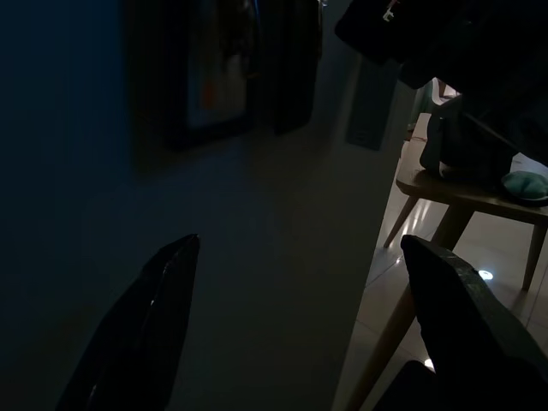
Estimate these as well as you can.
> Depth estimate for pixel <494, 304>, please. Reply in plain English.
Around 7.2 cm.
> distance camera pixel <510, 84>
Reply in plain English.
Looks like 13.6 cm.
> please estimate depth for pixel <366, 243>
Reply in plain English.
Maybe 50.5 cm.
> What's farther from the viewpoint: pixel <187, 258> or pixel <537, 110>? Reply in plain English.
Pixel <537, 110>, I'd say.
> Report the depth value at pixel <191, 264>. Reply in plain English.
Its depth is about 10.3 cm.
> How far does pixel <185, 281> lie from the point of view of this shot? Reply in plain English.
Estimated at 9.7 cm.
